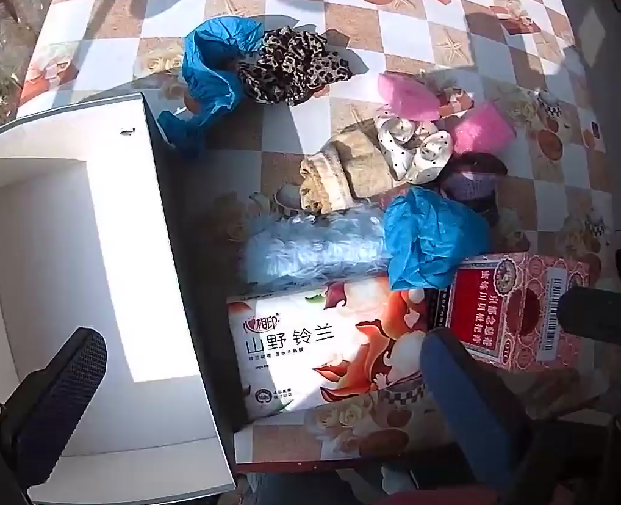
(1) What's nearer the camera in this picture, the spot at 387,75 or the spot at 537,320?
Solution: the spot at 537,320
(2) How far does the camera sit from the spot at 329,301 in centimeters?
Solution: ~27.3 cm
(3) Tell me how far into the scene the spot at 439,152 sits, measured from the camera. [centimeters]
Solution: ~31.6 cm
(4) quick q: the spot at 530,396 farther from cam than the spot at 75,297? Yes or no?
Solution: yes
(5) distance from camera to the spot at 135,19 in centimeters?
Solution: ~31.1 cm
